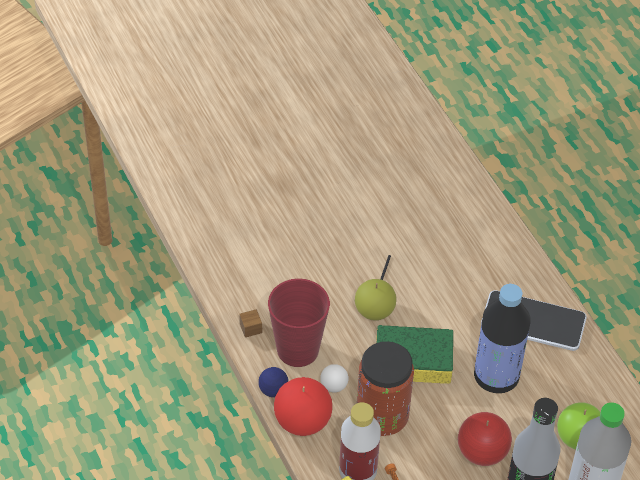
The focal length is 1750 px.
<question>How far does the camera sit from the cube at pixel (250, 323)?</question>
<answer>2.53 m</answer>
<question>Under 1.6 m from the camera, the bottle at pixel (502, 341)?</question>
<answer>No</answer>
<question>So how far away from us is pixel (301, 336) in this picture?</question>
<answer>2.44 m</answer>
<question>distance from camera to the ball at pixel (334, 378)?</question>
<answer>2.46 m</answer>
